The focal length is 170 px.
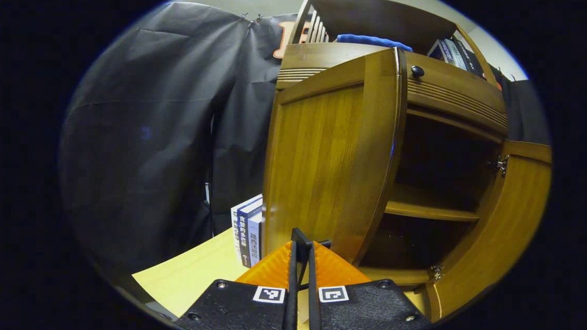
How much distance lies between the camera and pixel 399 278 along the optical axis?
0.329 m

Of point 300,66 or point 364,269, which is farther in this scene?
point 364,269

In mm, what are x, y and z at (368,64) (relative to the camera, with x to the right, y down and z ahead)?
(61, -96, 105)

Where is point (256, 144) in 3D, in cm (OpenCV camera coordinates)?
(-16.3, -10.1, 72.0)

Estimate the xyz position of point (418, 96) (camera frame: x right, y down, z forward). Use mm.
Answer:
(216, -138, 210)

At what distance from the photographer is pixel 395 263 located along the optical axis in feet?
1.338

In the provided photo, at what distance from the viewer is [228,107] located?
0.643 metres

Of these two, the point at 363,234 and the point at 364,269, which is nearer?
the point at 363,234

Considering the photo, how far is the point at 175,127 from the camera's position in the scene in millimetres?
483

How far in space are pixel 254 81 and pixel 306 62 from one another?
1.543 feet

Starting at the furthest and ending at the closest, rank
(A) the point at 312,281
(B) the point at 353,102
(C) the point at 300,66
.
(C) the point at 300,66, (B) the point at 353,102, (A) the point at 312,281

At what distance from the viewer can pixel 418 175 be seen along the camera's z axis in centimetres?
47.8

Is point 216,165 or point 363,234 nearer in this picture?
point 363,234

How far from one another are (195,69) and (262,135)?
0.454m

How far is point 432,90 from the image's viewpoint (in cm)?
19.5

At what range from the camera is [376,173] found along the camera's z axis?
106mm

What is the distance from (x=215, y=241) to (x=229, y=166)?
373 millimetres

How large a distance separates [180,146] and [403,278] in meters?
0.931

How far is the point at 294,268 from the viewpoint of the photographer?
92 millimetres

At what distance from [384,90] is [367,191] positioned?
0.086 meters

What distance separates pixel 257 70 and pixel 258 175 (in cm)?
57.8

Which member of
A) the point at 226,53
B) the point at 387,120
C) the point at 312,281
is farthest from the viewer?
the point at 226,53

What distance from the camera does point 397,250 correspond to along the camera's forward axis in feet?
1.571
